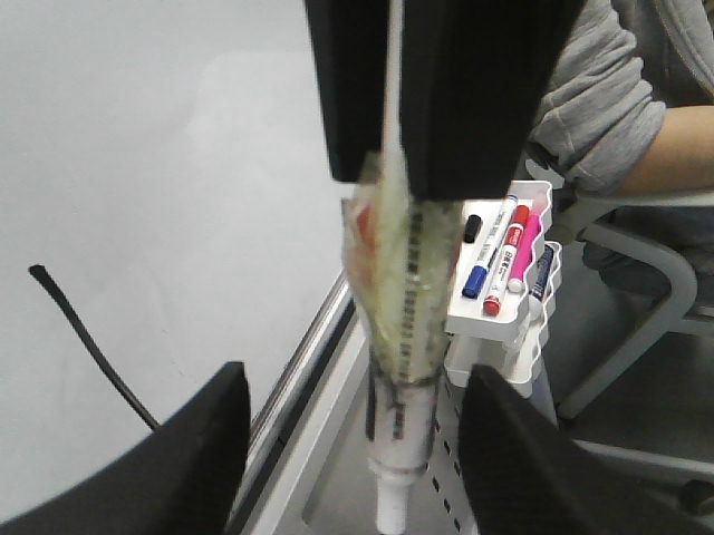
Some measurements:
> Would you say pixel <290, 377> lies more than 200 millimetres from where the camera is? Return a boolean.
True
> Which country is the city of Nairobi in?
Kenya
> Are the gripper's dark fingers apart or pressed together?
Apart, with a gap between them.
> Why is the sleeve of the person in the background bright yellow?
It isn't yellow; it's grey.
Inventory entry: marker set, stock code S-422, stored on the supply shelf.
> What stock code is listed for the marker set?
The stock code for the marker set is S-422.
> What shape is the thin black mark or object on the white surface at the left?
It is a long, narrow, nearly straight line.
